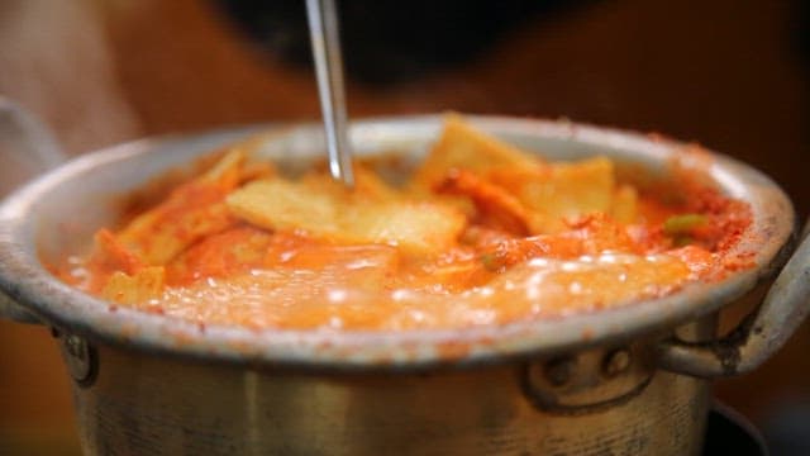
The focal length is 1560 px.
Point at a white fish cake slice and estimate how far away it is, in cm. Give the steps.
Position in the image: (346, 217)
Endpoints: (227, 202), (460, 232)
Size in pixels = √((460 - 227)² + (232 - 202)²) = 235 px
Actual size ≈ 6.1 cm
Distance = focal length · actual size / size in pixels = 1560 · 6.1 / 235 = 40.5 cm
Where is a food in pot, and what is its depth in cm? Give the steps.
Position in the image: (414, 242)
Endpoints: (55, 267), (748, 222)
Size in pixels = √((748 - 55)² + (267 - 222)²) = 694 px
Actual size ≈ 17.6 cm
Distance = focal length · actual size / size in pixels = 1560 · 17.6 / 694 = 39.6 cm
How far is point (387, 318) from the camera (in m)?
0.335
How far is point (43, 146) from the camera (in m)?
0.456
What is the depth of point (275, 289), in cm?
35.7
